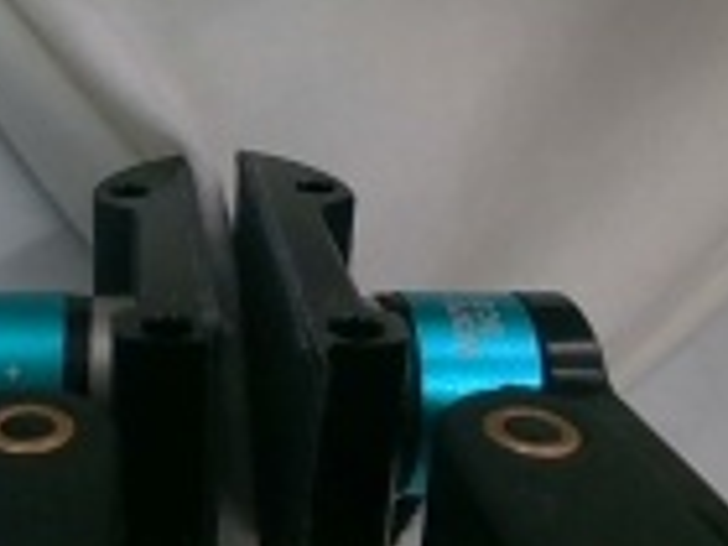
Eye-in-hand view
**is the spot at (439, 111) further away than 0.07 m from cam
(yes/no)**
yes

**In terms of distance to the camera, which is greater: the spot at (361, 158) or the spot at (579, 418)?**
the spot at (361, 158)

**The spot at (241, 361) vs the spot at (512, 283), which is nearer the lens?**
the spot at (241, 361)

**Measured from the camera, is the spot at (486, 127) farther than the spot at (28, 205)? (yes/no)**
yes

